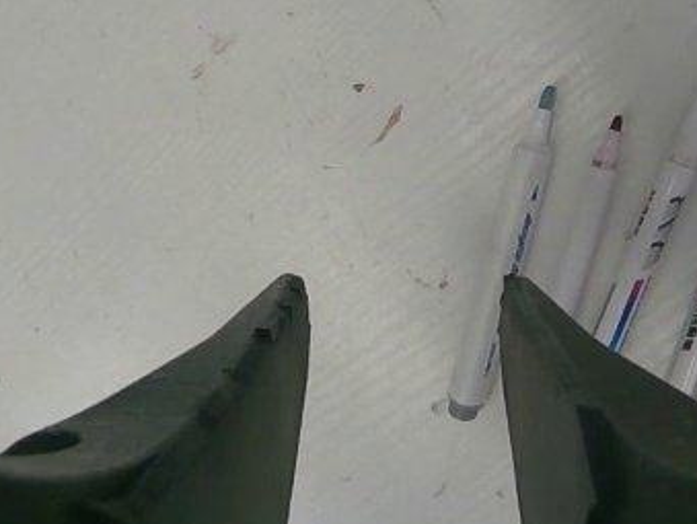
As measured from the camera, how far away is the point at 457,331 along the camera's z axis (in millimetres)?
272

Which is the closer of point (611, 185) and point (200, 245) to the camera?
point (611, 185)

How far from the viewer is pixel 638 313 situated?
0.815 feet

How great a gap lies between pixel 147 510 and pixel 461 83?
0.216 metres

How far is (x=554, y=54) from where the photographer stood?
24.6 centimetres

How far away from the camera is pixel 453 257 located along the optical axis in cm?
26.8

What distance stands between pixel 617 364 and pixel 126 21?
24.6cm

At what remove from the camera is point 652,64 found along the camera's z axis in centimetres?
23.7

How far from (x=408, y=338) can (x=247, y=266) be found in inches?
2.50

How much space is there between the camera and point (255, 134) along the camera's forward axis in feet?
0.930

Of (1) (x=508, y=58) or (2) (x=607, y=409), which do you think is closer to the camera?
(2) (x=607, y=409)

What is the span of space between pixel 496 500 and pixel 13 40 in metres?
0.246

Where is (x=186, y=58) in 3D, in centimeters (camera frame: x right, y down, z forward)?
(-5.8, -7.3, 28.7)

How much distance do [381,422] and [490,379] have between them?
1.74 inches

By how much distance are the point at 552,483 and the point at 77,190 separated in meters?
0.255

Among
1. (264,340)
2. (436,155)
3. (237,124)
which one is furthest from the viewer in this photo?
(237,124)

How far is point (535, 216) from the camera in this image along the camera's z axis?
0.255 meters

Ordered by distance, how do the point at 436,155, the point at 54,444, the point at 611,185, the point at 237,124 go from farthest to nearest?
the point at 237,124, the point at 436,155, the point at 611,185, the point at 54,444

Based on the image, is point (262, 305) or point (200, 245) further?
point (200, 245)

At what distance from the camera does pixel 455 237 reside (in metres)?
0.266

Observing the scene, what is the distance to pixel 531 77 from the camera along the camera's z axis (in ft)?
0.817

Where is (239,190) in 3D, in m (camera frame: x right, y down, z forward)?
(-0.038, -0.026, 0.289)

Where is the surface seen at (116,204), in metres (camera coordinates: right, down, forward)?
(-0.086, -0.022, 0.306)
